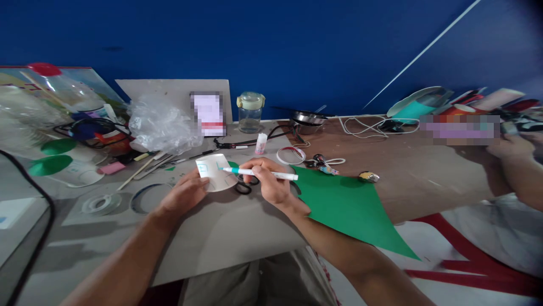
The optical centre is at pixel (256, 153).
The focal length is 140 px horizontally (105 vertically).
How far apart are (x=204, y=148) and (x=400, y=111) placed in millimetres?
866

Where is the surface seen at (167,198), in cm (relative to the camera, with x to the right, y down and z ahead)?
(-14.5, 9.8, 22.0)

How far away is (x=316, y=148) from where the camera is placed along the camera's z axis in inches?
17.79

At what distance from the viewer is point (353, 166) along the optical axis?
0.407 m

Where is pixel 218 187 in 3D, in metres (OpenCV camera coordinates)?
(-0.067, 0.082, 0.240)

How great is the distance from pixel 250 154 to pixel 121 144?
1.100 ft

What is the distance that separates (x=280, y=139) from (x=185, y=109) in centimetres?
30.8

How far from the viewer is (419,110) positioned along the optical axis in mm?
568

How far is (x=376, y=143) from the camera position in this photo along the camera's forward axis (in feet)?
1.639

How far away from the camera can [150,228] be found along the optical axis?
0.708 ft

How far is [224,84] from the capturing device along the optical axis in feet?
1.209

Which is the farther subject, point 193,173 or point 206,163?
point 193,173

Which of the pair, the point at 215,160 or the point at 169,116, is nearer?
the point at 215,160

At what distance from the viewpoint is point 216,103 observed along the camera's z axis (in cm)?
41.0

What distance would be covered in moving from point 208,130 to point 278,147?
0.223 meters

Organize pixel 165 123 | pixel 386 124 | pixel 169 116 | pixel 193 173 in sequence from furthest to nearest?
pixel 386 124 → pixel 169 116 → pixel 165 123 → pixel 193 173

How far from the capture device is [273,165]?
0.211 meters

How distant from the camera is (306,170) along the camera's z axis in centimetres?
37.8

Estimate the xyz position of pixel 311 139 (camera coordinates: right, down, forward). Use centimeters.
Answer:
(19.4, -6.5, 47.9)

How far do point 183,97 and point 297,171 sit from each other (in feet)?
1.353

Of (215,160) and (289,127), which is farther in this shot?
(289,127)

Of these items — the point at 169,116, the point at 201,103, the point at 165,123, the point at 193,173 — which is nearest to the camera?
the point at 193,173

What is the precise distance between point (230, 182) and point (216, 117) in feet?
0.913
